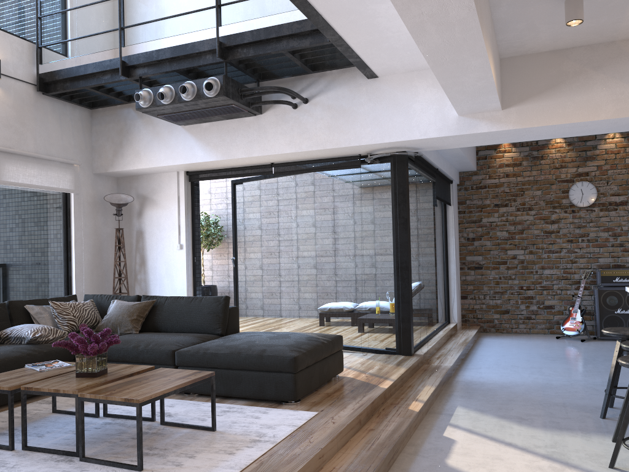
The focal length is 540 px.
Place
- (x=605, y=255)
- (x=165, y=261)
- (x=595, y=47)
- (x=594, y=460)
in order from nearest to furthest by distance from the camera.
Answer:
1. (x=594, y=460)
2. (x=595, y=47)
3. (x=165, y=261)
4. (x=605, y=255)

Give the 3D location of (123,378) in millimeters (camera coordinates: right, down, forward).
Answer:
(-1121, 788, 3191)

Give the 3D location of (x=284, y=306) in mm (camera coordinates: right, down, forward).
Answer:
(-365, 744, 6538)

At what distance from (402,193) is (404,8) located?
115 inches

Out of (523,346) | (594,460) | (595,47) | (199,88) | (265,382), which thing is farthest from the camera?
(523,346)

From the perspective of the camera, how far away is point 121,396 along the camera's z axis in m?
2.71

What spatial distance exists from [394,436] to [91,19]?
15.8ft

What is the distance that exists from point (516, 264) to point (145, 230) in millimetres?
5206

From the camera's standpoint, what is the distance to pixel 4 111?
17.4 ft

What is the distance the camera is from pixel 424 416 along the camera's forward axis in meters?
4.06

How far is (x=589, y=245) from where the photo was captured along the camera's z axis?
760 cm

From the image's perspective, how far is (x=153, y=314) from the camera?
5.04 m

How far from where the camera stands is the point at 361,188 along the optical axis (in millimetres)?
5584

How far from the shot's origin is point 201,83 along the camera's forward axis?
16.2 ft

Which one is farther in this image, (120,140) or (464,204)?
(464,204)

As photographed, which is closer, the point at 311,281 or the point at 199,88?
the point at 199,88

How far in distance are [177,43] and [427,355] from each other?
454 centimetres

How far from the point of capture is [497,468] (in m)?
3.09

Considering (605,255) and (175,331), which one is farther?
(605,255)

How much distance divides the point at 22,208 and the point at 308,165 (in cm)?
297

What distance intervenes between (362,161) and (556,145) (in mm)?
3582

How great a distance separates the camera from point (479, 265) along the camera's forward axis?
321 inches

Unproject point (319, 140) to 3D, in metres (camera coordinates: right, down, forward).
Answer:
(0.04, -1.01, 5.28)
